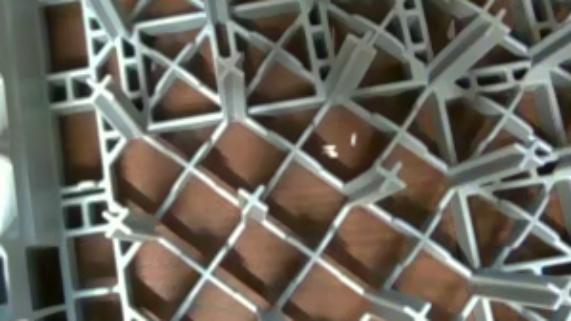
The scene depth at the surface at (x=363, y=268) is 31.9 cm.
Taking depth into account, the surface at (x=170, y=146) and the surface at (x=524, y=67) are 18.5 cm apart.
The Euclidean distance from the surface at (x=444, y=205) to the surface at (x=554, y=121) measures 7.2 cm.
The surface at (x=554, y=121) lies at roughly 33.2 cm from the camera.
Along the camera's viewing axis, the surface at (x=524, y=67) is 33.0 cm out.
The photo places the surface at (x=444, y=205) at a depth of 32.1 cm.
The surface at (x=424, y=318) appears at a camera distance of 31.0 cm.
